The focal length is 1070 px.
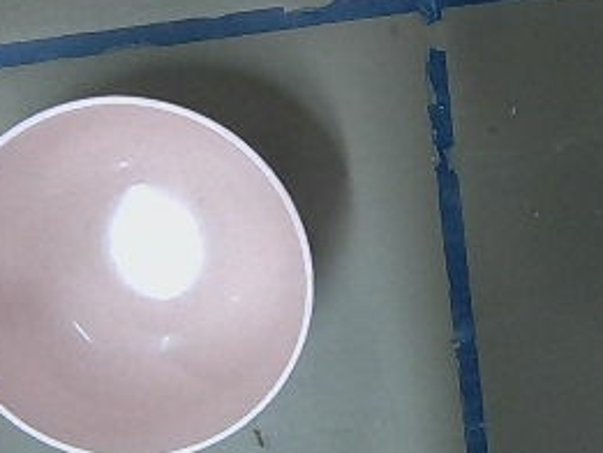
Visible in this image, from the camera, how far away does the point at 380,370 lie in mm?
501

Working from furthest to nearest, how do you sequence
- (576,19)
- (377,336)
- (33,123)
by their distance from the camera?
(377,336) > (576,19) > (33,123)

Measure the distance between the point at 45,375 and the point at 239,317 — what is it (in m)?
0.088

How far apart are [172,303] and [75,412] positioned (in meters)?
0.065

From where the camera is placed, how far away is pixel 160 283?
1.616ft

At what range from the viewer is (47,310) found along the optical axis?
1.596 ft

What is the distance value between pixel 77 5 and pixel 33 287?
0.415 ft

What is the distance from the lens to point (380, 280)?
0.492m

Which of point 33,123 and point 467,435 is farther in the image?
point 467,435

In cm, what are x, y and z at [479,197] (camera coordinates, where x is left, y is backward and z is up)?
(-8.1, -48.2, 1.3)

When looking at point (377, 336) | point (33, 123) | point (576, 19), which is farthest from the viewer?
point (377, 336)

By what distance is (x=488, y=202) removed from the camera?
48.2 centimetres

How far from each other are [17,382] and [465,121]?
0.226m

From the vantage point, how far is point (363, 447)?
1.668 ft

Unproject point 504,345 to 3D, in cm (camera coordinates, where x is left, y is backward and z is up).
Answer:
(-9.5, -49.6, -5.6)

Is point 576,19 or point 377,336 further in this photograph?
point 377,336

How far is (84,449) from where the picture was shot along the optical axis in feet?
1.496

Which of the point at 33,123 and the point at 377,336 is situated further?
the point at 377,336

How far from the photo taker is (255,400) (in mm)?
453

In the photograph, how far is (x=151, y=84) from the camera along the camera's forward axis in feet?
1.572

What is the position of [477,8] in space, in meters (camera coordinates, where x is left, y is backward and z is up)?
(-0.077, -0.466, 0.096)

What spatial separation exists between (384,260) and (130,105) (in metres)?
0.139

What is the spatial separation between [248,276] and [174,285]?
3.5 centimetres
